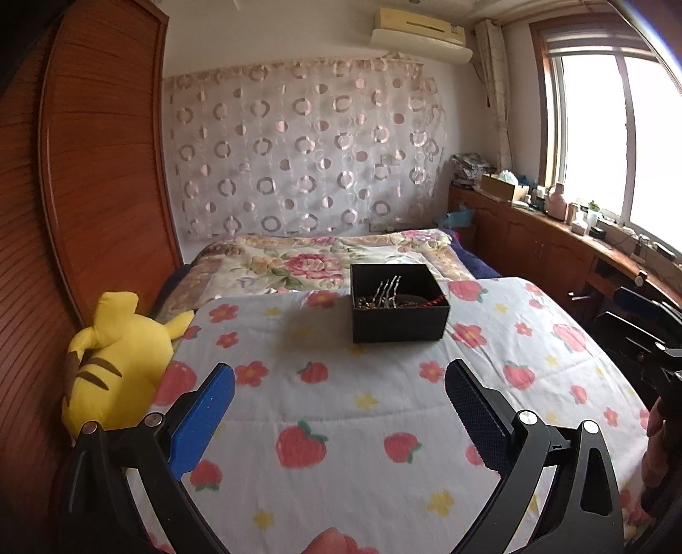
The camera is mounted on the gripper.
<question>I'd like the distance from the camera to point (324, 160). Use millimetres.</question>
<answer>1868 millimetres</answer>
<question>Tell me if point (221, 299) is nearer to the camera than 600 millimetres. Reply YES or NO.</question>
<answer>YES</answer>
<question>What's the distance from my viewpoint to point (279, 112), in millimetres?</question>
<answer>1616 millimetres</answer>
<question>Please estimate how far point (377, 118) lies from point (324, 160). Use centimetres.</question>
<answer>55.4 centimetres</answer>
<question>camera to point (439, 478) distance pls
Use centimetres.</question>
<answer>17.7 centimetres</answer>
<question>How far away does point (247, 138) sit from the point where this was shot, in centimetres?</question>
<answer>167.4 centimetres</answer>
